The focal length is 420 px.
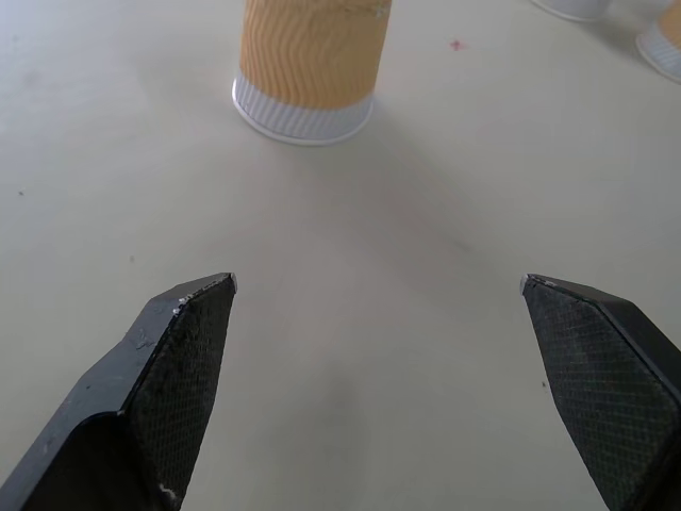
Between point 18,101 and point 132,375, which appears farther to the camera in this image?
point 18,101

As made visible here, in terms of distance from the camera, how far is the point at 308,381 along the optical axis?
0.458 feet

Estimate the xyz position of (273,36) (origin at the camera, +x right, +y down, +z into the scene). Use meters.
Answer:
(-0.027, -0.088, 0.167)

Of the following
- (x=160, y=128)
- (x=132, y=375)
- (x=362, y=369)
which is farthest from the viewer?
(x=160, y=128)

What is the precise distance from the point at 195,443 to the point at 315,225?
0.121m

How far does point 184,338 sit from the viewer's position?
71 mm

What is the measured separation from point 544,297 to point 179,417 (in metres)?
0.078

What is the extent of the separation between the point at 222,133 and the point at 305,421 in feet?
0.465

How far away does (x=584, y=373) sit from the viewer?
0.076m

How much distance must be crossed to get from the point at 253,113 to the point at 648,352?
0.183 m

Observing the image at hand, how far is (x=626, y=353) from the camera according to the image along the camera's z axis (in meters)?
0.066

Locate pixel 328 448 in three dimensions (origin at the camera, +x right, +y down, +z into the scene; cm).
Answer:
(-0.4, 5.8, 12.6)

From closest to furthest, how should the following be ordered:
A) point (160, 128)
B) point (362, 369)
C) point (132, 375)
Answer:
point (132, 375) < point (362, 369) < point (160, 128)

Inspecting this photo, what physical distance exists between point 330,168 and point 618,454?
16.5 cm

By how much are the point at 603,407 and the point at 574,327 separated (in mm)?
15

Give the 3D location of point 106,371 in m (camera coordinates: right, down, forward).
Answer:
(-0.034, 0.017, 0.061)

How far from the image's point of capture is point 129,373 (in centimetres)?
6.0

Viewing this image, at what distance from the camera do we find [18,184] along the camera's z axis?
0.550ft

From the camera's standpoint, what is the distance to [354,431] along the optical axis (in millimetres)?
134

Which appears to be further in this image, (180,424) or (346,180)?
(346,180)

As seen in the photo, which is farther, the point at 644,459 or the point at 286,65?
the point at 286,65

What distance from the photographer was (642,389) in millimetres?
62

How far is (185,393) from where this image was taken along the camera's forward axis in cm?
7.1
